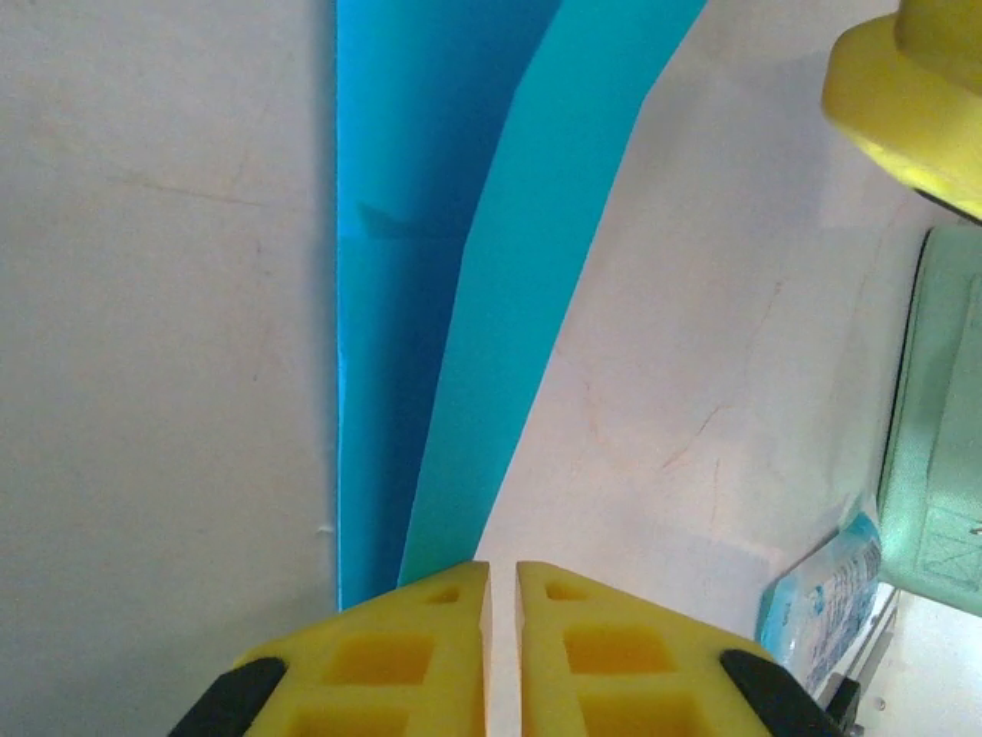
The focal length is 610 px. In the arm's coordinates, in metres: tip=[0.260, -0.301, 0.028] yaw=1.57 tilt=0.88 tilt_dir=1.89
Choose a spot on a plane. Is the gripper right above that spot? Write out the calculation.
Plane: at (445, 306)
Where the gripper would land: (447, 566)
Error right in the picture ≈ -0.003 m
Error up in the picture ≈ 0.044 m
Picture right, in the arm's axes = (cos(yaw), sin(yaw)) = (cos(1.57), sin(1.57)) = (0.001, 1.000)
Picture up, in the arm's axes = (-sin(yaw), cos(yaw)) = (-1.000, 0.001)
Move = error right · picture right + error up · picture up = -0.003 · (0.001, 1.000) + 0.044 · (-1.000, 0.001) = (-0.044, -0.003) m
Target = tip + move = (0.260, -0.301) + (-0.044, -0.003) = (0.216, -0.304) m
Distance to move = √((-0.044)² + (-0.003)²) = 0.044 m
Lined up (within 0.02 m)? 0.044 ≥ 0.02, so no
